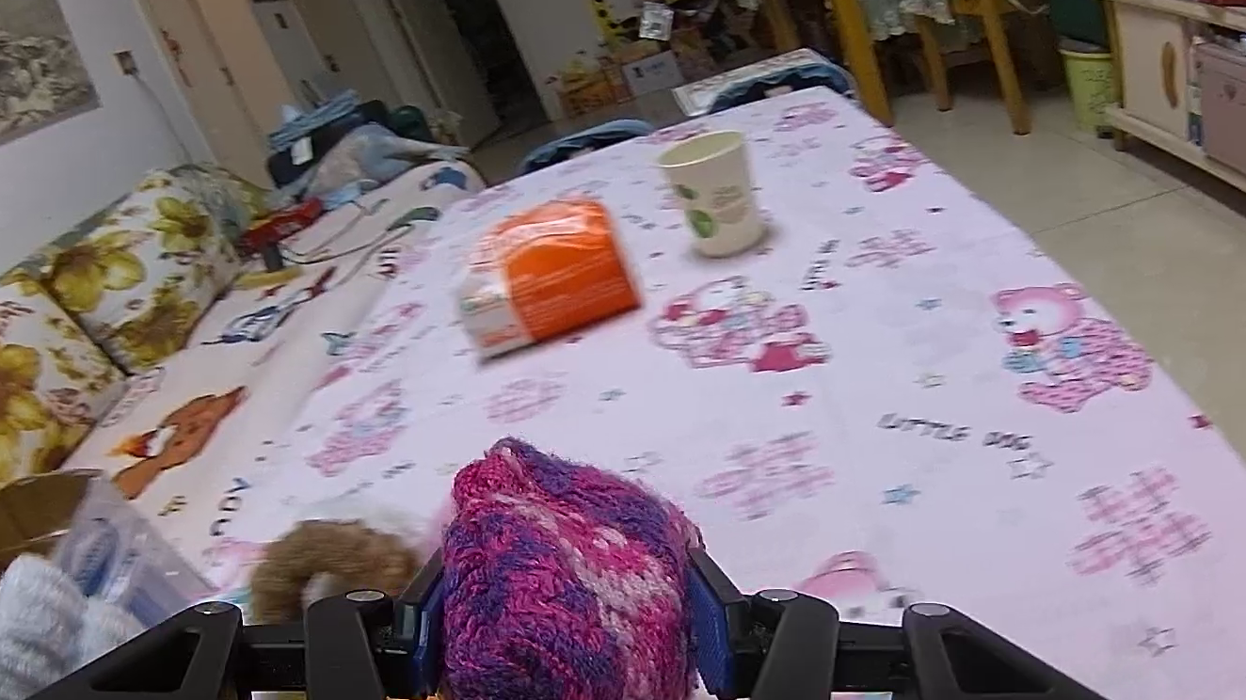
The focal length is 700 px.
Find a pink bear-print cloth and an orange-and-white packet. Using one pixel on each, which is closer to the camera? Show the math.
Pink bear-print cloth: pixel (1081, 357), depth ≈ 22.9 cm
Orange-and-white packet: pixel (543, 273), depth ≈ 40.8 cm
Comparison: 22.9 < 40.8
Closer: pink bear-print cloth
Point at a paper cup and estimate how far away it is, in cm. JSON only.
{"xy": [705, 170], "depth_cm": 39.6}
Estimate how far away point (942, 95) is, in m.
1.656
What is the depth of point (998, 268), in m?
0.302
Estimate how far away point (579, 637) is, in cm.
10.1
